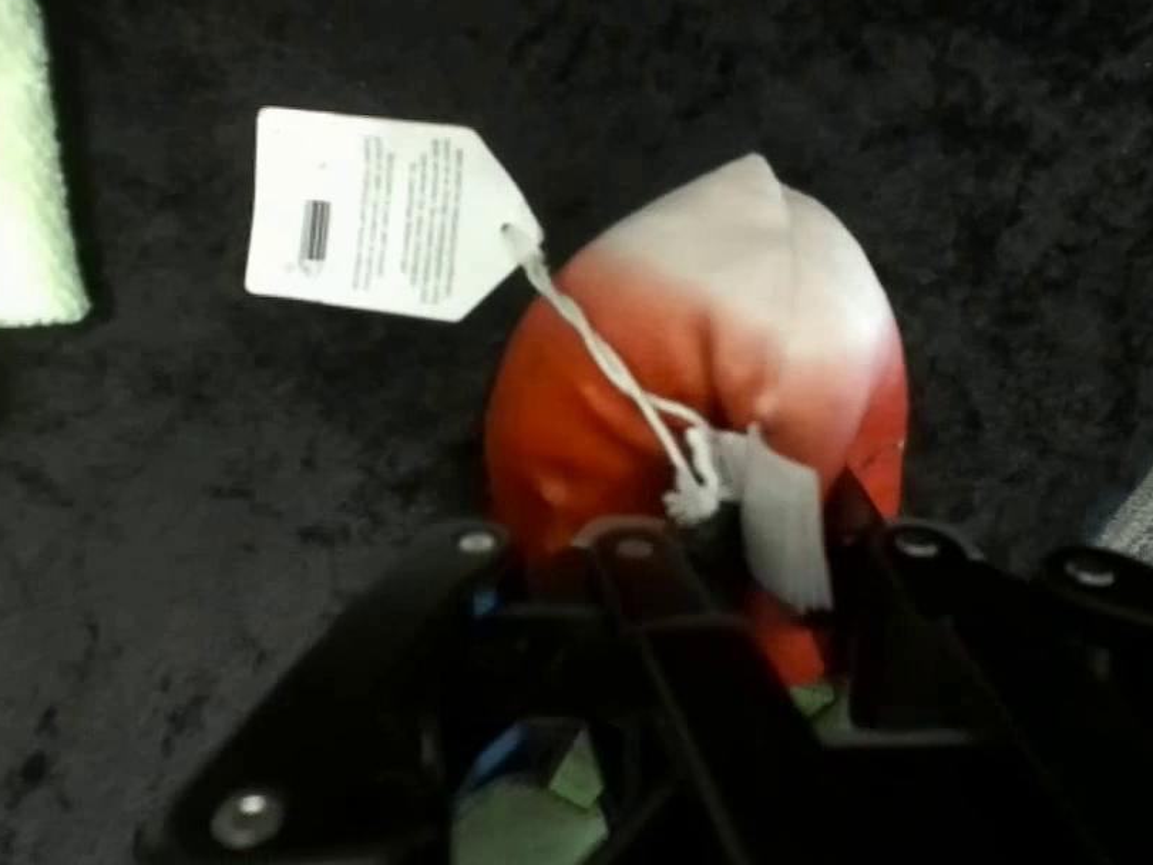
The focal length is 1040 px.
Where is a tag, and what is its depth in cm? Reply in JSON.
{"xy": [380, 214], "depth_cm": 17.8}
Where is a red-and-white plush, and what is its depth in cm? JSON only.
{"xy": [716, 333], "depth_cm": 14.4}
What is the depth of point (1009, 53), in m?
0.20
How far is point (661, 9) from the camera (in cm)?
19.0
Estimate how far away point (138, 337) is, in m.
0.19
